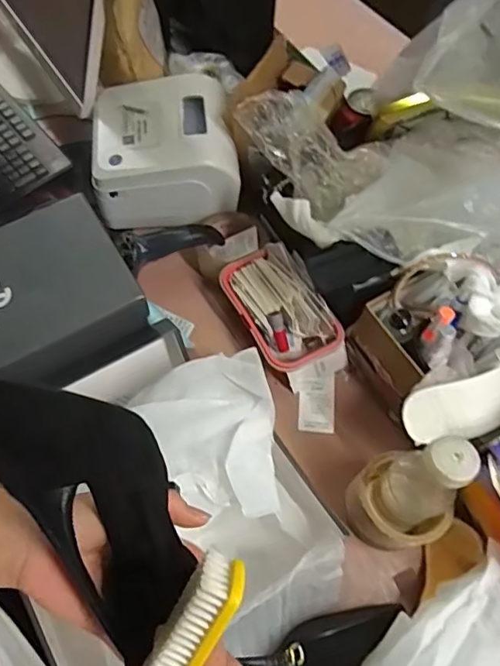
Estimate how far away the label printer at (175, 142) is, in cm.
75.1
